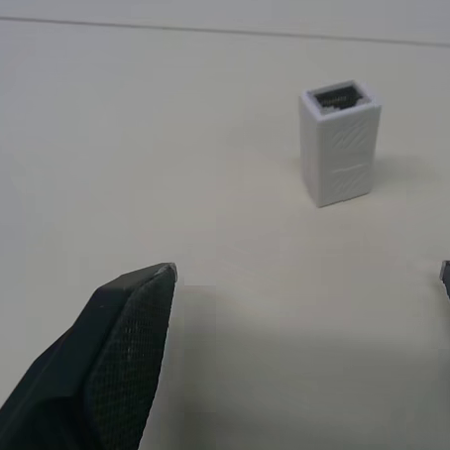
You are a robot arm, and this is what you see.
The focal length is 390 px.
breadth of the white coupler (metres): 0.02
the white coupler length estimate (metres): 0.04
